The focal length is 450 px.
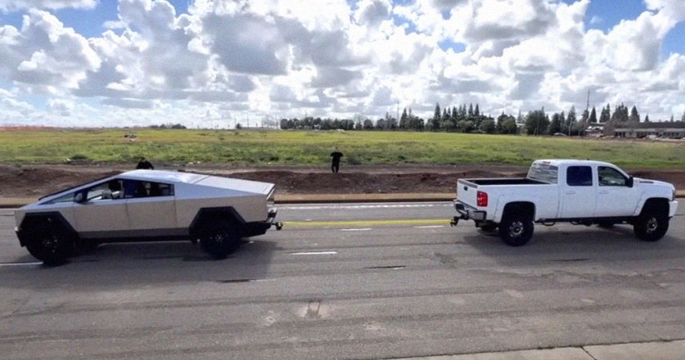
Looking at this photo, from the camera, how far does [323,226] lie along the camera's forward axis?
11.5 metres

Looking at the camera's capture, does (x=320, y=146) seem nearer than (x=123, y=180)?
No

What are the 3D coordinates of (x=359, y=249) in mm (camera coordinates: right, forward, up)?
(339, 9088, -1403)

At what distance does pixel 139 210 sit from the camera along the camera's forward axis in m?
8.12

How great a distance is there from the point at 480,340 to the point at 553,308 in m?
1.57

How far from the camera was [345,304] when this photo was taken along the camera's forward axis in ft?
20.1

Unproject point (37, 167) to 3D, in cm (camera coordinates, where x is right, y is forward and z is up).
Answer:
(-1623, 2379, 66)

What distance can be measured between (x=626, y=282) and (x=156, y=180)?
8.05 m

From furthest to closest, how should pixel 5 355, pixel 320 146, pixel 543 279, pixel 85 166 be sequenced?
pixel 320 146, pixel 85 166, pixel 543 279, pixel 5 355

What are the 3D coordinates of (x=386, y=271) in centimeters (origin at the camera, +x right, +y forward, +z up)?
(73, 762, -154)

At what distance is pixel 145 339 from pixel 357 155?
29.7 meters

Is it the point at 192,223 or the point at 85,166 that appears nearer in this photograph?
the point at 192,223

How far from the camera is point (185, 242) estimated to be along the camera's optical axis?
965 cm

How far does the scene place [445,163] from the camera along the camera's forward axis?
29.2 m

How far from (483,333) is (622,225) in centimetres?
854

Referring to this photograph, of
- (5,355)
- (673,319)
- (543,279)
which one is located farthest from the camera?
(543,279)

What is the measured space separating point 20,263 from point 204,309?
4657 millimetres

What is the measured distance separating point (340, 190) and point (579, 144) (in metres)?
54.6

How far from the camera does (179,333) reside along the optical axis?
5218 mm

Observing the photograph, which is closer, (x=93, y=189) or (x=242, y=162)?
(x=93, y=189)

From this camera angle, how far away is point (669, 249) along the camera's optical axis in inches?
365

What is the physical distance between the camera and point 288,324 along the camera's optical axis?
5446mm

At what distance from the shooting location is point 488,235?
10304mm
